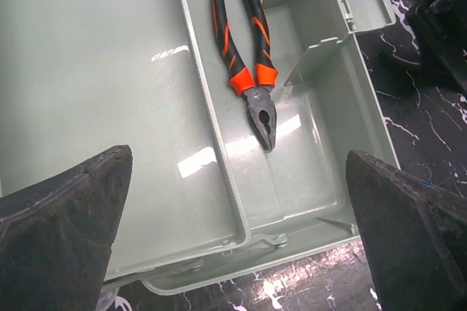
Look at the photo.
> hmm, the pliers @ (253, 90)... left of my hand or right?
right
> What forward advance puts the fingertips level with the pliers @ (253, 90) (millimetres)? Leave out the unit.
186
